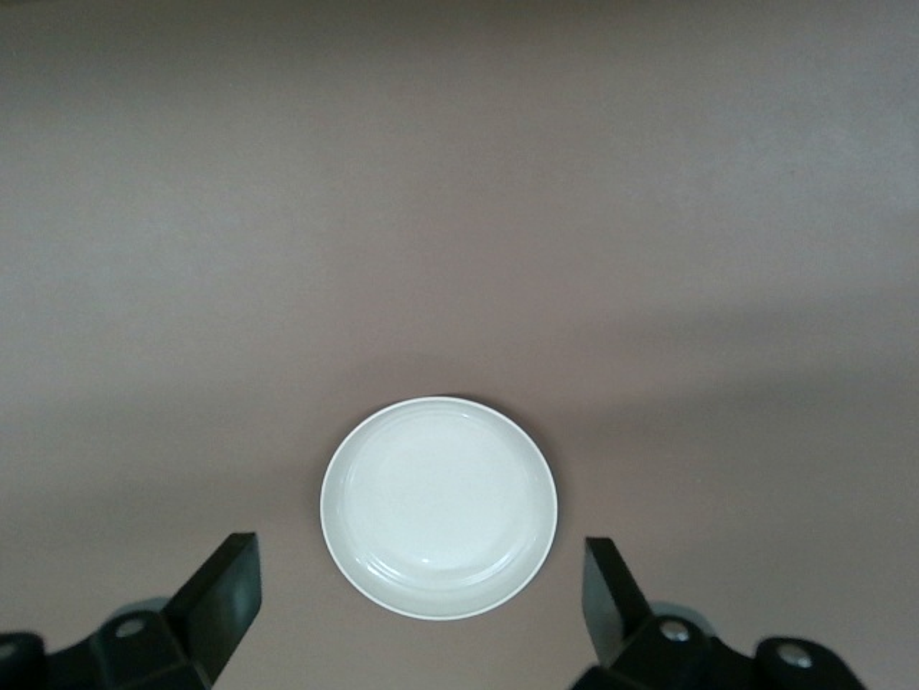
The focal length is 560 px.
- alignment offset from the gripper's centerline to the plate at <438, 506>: 0.7 cm left, then 11.4 cm down
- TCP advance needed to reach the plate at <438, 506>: 30.4 cm
